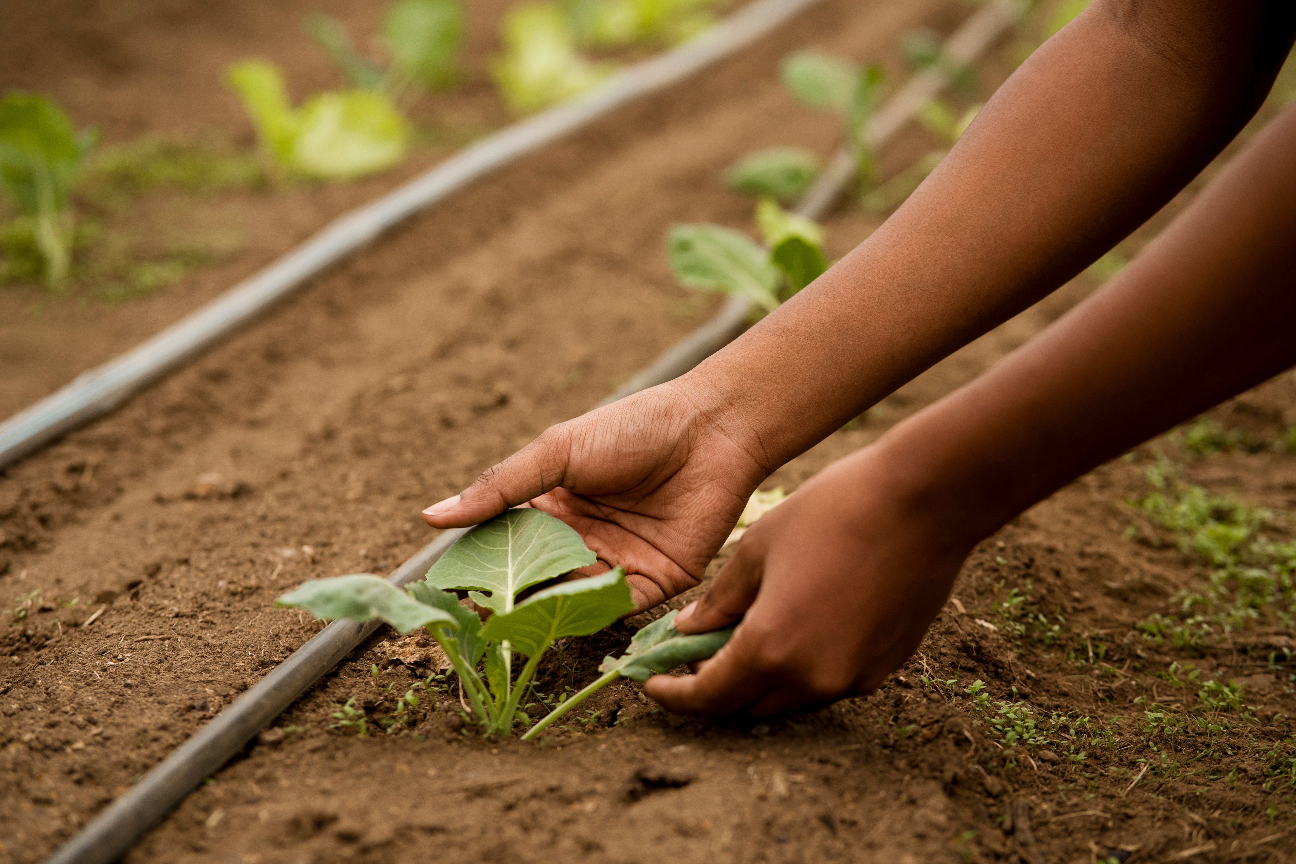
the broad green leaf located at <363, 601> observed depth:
48.5cm
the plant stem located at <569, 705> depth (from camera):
52.1cm
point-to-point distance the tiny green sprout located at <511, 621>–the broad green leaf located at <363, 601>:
5.9cm
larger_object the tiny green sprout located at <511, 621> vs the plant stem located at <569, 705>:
the tiny green sprout
